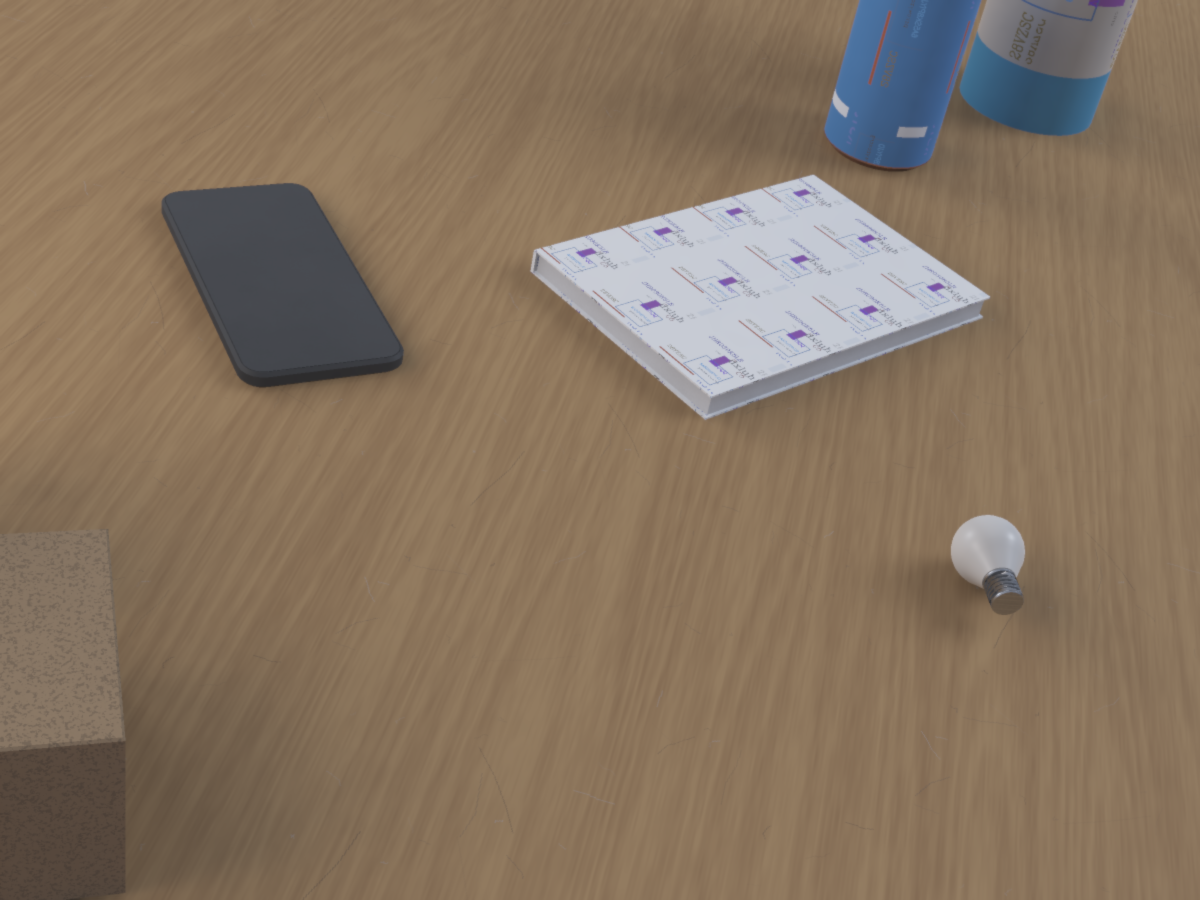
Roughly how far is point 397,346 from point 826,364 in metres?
0.21

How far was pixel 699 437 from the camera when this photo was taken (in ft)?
2.55

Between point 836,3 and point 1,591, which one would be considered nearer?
point 1,591

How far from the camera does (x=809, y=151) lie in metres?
1.02

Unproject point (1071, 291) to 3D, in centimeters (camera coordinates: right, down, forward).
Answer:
(25.7, -8.6, 93.8)

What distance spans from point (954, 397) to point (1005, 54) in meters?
0.33

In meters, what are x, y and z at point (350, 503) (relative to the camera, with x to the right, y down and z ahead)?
(-0.101, 0.022, 0.701)

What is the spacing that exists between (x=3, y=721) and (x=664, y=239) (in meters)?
0.48

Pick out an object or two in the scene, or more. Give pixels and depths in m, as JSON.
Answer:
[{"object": "phone", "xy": [279, 285], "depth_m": 0.801}]

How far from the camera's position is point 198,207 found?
842 mm

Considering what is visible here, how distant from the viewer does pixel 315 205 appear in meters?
0.86

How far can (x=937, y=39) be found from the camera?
3.150 ft

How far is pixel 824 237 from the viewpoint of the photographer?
0.91 m

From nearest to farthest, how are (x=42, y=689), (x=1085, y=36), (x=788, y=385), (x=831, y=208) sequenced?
(x=42, y=689) < (x=788, y=385) < (x=831, y=208) < (x=1085, y=36)

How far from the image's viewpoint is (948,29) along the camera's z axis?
3.144 feet

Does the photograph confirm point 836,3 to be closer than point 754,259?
No

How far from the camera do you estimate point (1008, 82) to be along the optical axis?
3.539 feet

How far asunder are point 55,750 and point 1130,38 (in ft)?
3.29
